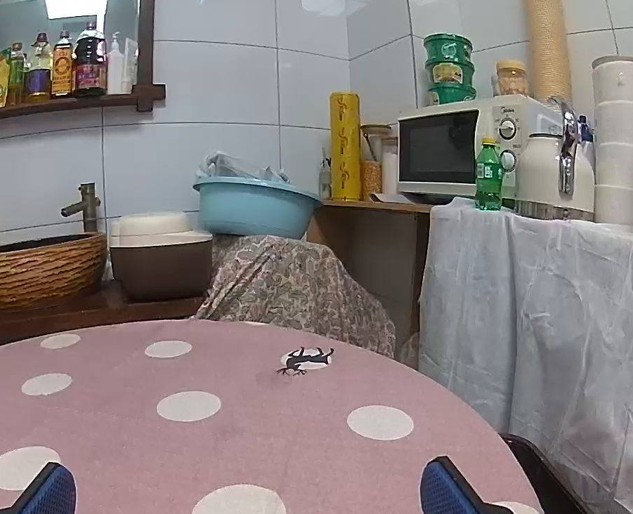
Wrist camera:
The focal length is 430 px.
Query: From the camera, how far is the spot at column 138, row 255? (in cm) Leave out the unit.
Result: 84.4
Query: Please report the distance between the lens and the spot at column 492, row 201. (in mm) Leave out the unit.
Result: 861
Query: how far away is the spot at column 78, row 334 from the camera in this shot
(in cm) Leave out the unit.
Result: 63.8
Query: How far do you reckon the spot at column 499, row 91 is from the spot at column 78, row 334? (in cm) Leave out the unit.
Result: 109.8
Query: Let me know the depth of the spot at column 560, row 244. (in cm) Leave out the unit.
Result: 68.3
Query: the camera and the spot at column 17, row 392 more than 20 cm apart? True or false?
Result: true
